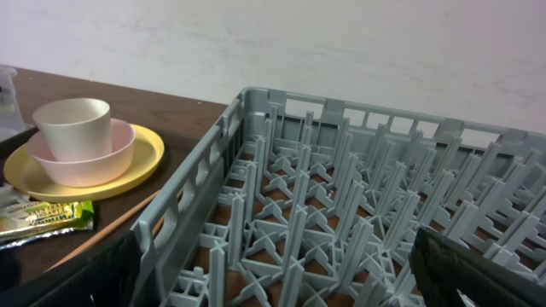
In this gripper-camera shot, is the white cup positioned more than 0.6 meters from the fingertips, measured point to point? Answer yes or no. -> no
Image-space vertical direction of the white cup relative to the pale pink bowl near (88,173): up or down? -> up
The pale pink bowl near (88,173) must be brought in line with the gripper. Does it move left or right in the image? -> right
